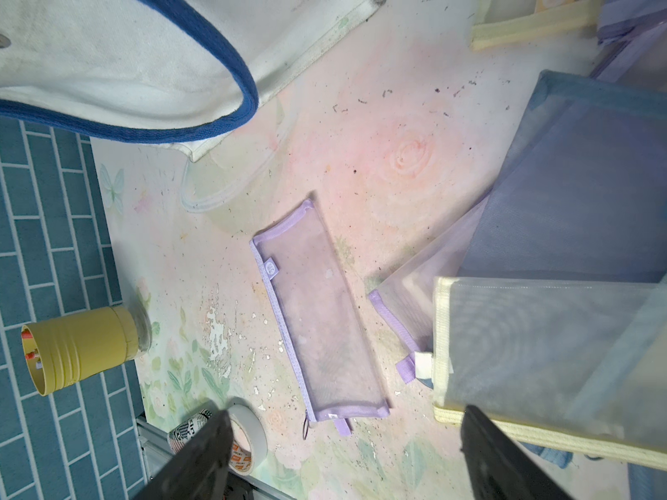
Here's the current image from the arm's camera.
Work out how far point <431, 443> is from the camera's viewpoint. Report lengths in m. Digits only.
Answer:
0.273
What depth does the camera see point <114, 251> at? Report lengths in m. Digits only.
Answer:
0.621
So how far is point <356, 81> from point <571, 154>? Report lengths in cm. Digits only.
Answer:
18.6
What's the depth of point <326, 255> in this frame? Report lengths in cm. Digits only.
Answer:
31.5
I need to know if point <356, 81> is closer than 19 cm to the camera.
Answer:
No.
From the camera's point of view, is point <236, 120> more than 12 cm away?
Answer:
Yes.
